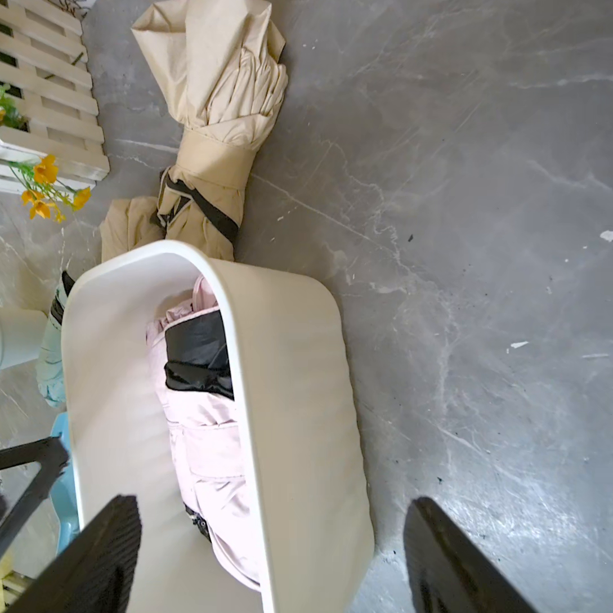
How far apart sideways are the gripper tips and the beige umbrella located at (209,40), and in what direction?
For the beige umbrella located at (209,40): 3.8 centimetres to the left.

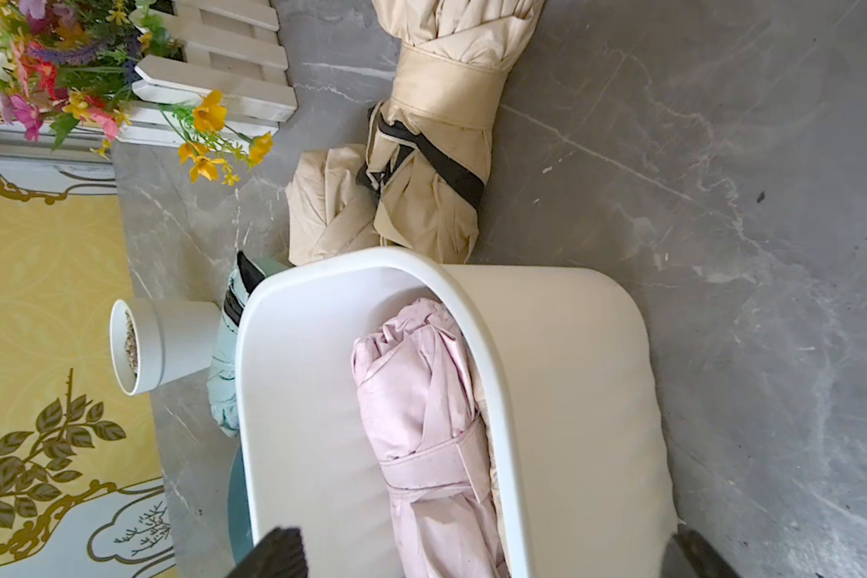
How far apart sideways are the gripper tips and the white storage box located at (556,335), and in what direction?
For the white storage box located at (556,335): 2.8 centimetres to the right.

